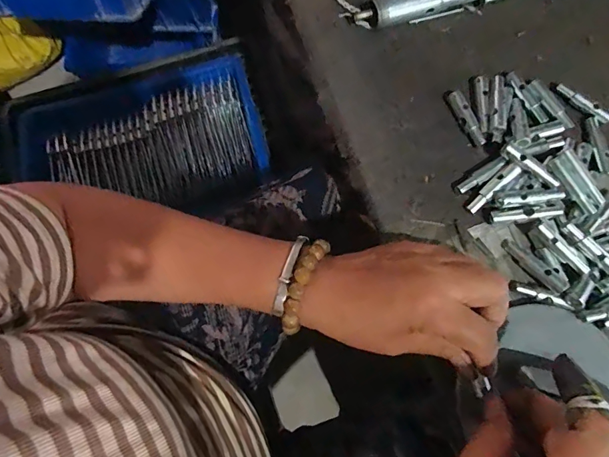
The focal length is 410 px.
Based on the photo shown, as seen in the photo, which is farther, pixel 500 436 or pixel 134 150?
pixel 134 150

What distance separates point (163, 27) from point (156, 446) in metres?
0.858

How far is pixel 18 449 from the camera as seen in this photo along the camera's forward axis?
0.200 m

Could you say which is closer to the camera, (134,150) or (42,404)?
(42,404)

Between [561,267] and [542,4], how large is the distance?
0.798 feet

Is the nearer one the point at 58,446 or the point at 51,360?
the point at 58,446

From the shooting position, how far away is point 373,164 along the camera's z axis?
0.343 m

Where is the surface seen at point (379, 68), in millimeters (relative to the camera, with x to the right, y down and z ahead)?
(66, -141, 361)

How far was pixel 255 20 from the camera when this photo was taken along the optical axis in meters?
0.810

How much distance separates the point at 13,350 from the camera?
0.229m

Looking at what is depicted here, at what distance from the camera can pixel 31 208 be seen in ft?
0.953

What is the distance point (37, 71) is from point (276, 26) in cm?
65.1

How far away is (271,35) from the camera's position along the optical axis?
0.823 metres

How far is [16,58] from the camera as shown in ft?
3.196

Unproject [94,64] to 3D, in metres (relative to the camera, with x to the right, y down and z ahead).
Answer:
(-0.521, -0.407, 1.020)

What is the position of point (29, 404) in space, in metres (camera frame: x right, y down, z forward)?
(-0.146, 0.093, 0.217)

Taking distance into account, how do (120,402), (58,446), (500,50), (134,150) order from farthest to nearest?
(134,150) > (500,50) > (120,402) > (58,446)

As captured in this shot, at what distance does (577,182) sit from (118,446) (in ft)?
1.217

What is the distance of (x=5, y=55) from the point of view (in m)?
0.967

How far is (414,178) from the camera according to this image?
34.0 cm

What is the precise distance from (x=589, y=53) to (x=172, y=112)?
0.515 m

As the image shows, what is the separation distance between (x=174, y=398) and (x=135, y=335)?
7.6cm

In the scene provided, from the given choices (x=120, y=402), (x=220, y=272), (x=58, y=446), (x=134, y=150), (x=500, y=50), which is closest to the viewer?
(x=58, y=446)
